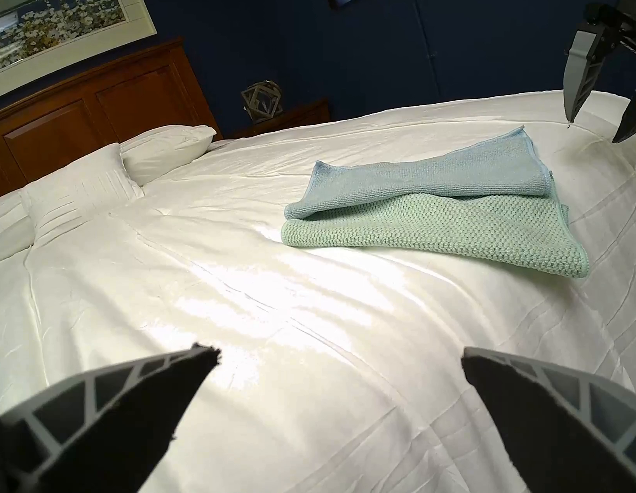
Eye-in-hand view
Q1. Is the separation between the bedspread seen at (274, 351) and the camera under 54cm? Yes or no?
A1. yes

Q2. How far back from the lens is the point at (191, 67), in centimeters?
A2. around 205.2cm

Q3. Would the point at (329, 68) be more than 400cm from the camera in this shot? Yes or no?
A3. no

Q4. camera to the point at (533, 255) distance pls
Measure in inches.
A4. around 10.8in

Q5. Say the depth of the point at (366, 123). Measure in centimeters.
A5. around 86.3cm

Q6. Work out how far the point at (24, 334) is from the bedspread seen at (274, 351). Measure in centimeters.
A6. around 35.9cm

